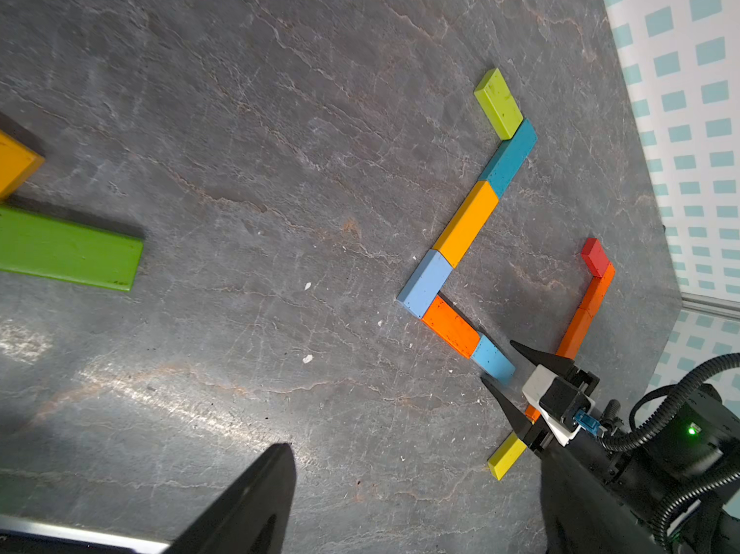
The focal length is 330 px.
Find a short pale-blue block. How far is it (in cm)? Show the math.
Location: (431, 273)
Opposite edges: (408, 309), (443, 256)
Span in pixels = sqrt((443 - 408)^2 + (309 - 256)^2) = 64 px
True span ≈ 6.0 cm
Depth = focal length * true span / span in pixels = 330 * 6.0 / 64 = 30.9 cm
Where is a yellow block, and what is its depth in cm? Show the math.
Location: (467, 222)
Opposite edges: (444, 256), (491, 187)
Span in pixels = sqrt((491 - 444)^2 + (256 - 187)^2) = 83 px
True span ≈ 8.8 cm
Depth = focal length * true span / span in pixels = 330 * 8.8 / 83 = 35.0 cm
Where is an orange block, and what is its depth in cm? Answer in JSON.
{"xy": [441, 318], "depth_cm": 34.3}
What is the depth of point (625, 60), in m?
0.51
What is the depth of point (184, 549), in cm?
6.0
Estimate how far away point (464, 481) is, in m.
0.43
